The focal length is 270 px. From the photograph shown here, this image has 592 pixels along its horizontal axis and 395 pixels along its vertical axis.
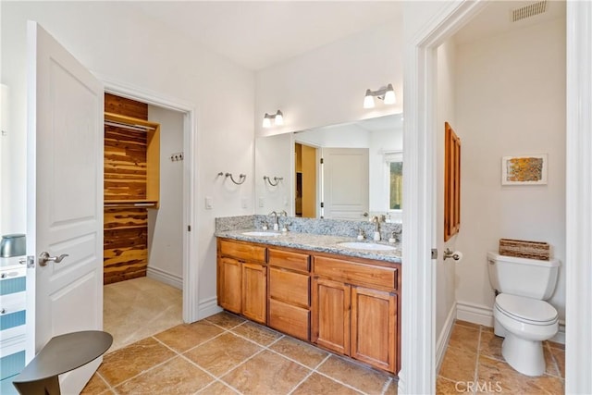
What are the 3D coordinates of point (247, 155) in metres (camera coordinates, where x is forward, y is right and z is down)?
(3.14, -0.56, -0.48)

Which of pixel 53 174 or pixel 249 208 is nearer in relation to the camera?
pixel 53 174

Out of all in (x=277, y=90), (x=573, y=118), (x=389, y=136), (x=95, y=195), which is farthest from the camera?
(x=277, y=90)

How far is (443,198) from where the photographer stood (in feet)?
6.40

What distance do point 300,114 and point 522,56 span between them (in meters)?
2.04

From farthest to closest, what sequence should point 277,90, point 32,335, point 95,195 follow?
point 277,90 → point 95,195 → point 32,335

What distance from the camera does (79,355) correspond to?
3.96 ft

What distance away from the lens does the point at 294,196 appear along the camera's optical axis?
2928 millimetres

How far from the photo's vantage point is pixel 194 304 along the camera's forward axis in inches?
103

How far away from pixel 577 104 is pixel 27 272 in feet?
6.96

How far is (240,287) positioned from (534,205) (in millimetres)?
2760

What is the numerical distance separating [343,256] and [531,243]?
173 centimetres

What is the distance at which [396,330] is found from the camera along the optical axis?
1.71 metres

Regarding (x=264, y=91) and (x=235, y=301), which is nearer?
(x=235, y=301)

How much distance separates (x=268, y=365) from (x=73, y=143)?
193cm

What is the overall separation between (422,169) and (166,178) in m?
3.46

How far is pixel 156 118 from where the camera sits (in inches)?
153

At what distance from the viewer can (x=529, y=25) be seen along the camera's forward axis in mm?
2346

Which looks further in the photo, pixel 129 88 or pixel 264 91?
pixel 264 91

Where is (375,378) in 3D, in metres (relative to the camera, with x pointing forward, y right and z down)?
(1.82, 0.53, 1.21)

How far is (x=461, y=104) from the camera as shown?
8.87ft

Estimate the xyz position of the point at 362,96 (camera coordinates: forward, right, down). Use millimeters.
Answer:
(2412, 586, -894)

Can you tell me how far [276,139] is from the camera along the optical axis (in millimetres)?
3088
